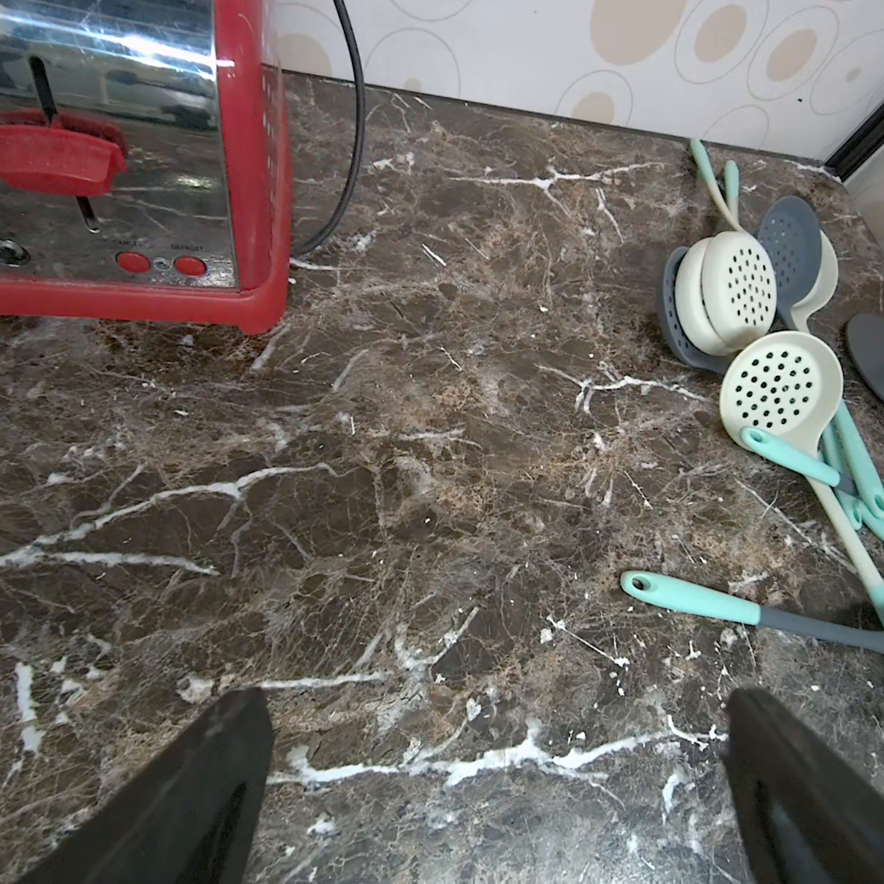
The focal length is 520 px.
left/right shift for the teal handle at column 664, row 591 = right by 0.119 metres
the teal handle at column 664, row 591 depth along approach from the fingertips = 0.212 metres
